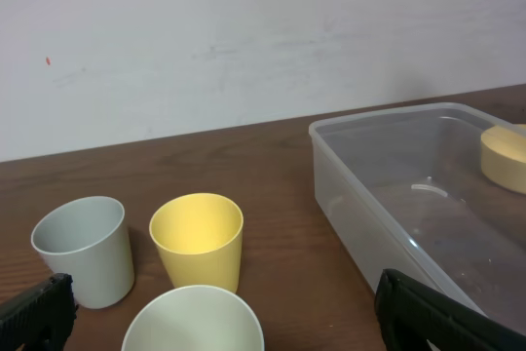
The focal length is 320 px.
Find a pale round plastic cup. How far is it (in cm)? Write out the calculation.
Pixel: (78, 239)
Edge pixels: (62, 205), (128, 291)
Apparent size = √((128 − 62)² + (291 − 205)²) = 108 px
Real size ≈ 10.1 cm
Distance = focal length × real size / apparent size = 320 × 10.1 / 108 = 29.9 cm
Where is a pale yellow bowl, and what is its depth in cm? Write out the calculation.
Pixel: (503, 142)
Edge pixels: (504, 128), (504, 187)
Apparent size = 187 − 128 = 59 px
Real size ≈ 5.8 cm
Distance = focal length × real size / apparent size = 320 × 5.8 / 59 = 31.5 cm
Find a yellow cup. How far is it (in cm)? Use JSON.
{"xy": [195, 225], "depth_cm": 30.0}
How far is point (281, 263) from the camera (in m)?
0.32
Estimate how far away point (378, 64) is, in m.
0.57
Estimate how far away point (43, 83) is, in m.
0.52
